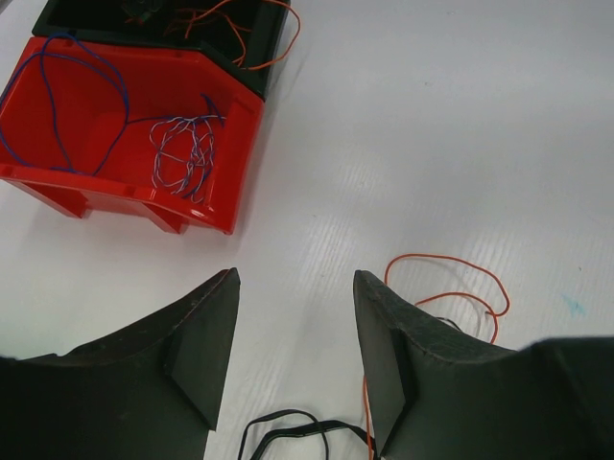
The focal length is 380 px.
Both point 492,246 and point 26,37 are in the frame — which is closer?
point 492,246

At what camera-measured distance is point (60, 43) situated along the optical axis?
28.5 centimetres

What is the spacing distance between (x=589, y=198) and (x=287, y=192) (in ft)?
0.81

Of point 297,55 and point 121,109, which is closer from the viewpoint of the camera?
point 121,109

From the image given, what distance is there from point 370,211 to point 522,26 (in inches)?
9.68

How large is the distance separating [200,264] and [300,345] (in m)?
0.10

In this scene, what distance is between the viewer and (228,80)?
291mm

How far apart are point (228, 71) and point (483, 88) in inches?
8.95

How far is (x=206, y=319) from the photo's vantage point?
109 mm

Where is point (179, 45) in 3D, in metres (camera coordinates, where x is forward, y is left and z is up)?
(0.274, 0.096, 0.140)

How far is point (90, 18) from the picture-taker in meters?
0.33

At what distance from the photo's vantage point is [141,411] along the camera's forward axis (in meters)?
0.07

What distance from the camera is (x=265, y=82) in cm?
32.0

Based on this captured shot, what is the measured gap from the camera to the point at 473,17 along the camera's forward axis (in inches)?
14.45

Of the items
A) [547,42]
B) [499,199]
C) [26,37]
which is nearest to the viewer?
[499,199]

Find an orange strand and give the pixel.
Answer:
(455,293)

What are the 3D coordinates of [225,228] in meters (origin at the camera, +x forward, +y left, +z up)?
(0.278, 0.062, 0.005)

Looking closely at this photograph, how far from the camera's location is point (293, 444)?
25.8 centimetres
